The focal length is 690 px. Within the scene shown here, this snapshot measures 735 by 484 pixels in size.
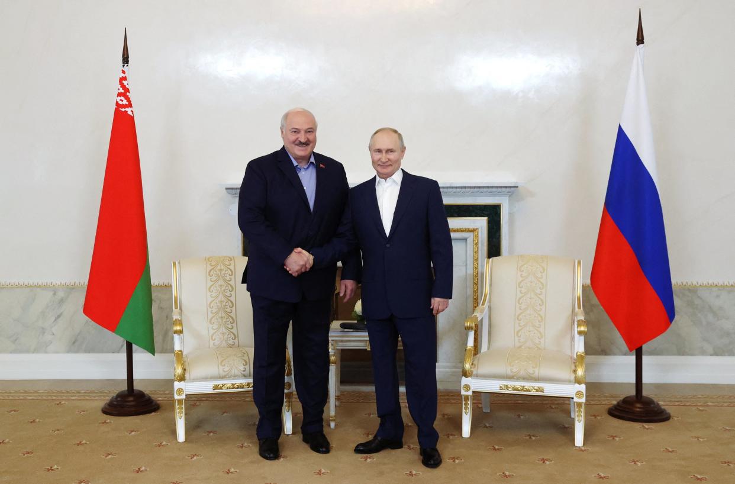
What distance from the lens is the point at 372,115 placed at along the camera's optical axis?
554cm

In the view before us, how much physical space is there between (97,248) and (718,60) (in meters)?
4.81

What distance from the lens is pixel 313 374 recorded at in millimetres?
3844

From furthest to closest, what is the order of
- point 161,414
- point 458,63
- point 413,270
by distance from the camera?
point 458,63 → point 161,414 → point 413,270

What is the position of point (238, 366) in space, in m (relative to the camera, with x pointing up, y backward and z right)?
(-0.73, -4.06, -0.76)

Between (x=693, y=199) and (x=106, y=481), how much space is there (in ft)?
15.0

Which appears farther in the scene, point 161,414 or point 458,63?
point 458,63

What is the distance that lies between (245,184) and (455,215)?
210 centimetres

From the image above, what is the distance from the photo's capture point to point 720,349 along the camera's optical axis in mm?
5441

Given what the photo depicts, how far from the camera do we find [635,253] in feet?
15.0

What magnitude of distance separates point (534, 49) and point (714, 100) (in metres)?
1.44

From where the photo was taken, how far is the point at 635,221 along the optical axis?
15.0 feet

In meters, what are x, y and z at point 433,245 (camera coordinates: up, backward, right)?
(-0.02, -3.63, 0.34)

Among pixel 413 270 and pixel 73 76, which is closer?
pixel 413 270

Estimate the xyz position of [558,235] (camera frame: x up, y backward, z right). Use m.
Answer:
(0.05, -5.47, 1.51)

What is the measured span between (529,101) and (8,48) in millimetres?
4244

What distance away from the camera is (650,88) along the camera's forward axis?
5.39 metres

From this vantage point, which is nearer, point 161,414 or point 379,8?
point 161,414

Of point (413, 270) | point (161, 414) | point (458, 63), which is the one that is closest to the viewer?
point (413, 270)

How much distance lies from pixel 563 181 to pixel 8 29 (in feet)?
15.2

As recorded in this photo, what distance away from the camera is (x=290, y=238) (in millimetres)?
3697

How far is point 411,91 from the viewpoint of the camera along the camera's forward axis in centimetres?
552

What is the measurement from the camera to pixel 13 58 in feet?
18.6
